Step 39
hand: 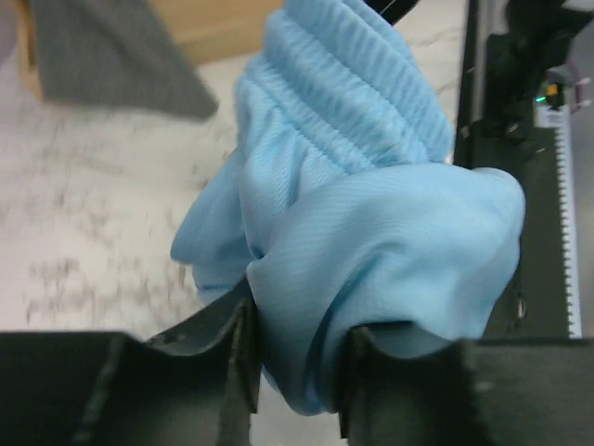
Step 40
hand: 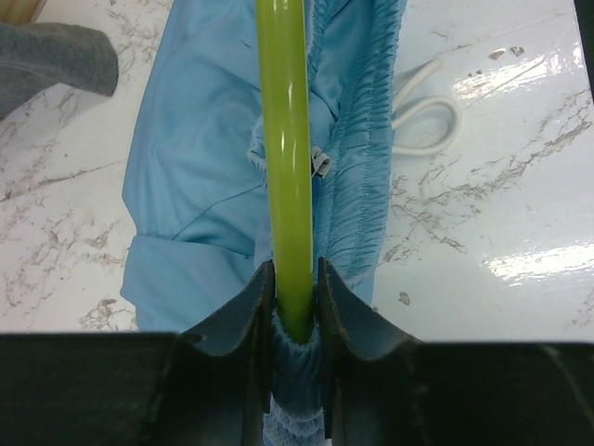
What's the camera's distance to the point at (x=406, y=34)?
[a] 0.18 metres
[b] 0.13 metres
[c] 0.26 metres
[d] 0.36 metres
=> [c]
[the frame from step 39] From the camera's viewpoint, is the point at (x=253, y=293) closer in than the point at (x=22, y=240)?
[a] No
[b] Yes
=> [b]
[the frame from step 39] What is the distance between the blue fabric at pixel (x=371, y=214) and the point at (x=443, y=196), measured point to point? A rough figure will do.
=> 0.02 metres
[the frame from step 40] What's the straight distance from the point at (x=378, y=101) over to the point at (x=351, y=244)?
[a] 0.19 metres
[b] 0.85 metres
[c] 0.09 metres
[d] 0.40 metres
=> [c]
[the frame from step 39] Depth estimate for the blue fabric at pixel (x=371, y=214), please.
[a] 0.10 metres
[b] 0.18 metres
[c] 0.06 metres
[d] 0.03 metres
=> [a]
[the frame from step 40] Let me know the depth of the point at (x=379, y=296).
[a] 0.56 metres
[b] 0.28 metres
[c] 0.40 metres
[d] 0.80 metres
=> [b]
